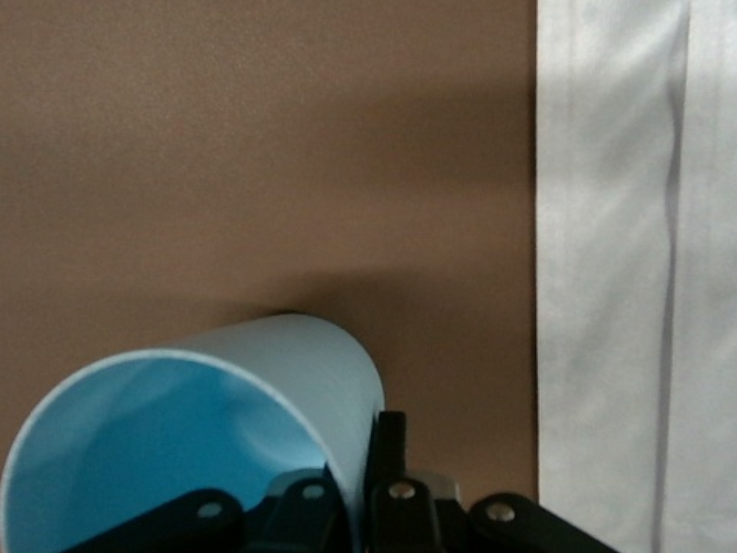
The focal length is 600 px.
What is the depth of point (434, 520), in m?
0.109
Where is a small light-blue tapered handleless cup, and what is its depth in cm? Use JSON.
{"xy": [232, 408], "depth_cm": 19.5}
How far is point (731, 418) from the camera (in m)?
0.202
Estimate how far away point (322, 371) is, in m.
0.146
